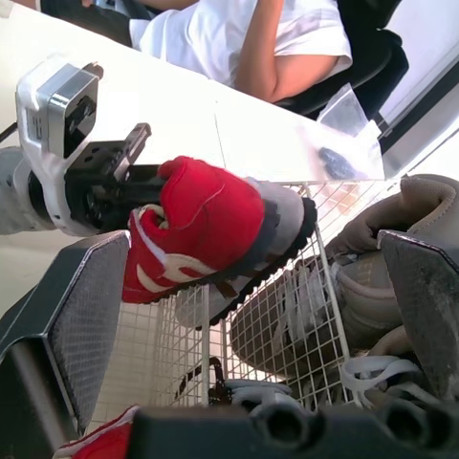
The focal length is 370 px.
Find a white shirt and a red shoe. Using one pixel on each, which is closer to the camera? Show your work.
White shirt: pixel (199, 38), depth ~ 97.4 cm
Red shoe: pixel (209, 233), depth ~ 20.2 cm
Compare the depths: 20.2 < 97.4
Closer: red shoe
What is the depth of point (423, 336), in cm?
8.3
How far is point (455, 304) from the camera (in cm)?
7.1
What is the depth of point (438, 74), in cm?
97.0
